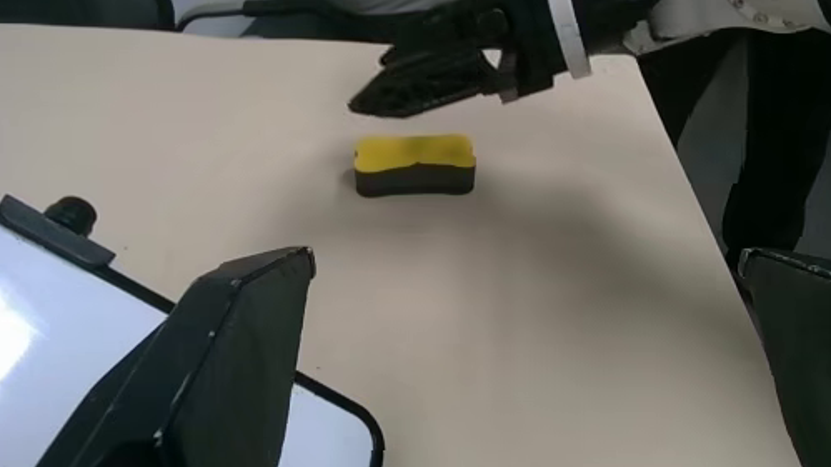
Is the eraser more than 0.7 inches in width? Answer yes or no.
Yes.
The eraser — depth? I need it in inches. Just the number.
16.2
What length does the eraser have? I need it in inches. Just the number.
3.0
